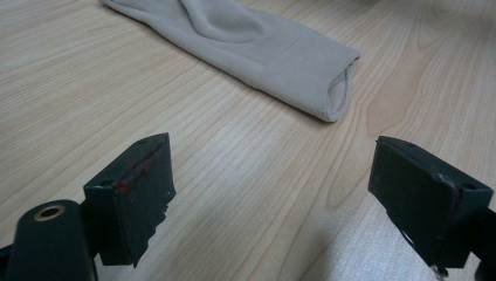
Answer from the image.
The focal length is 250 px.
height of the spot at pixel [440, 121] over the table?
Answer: around 0.000 m
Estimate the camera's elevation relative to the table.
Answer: around 0.114 m
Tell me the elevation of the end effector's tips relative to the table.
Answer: around 0.022 m
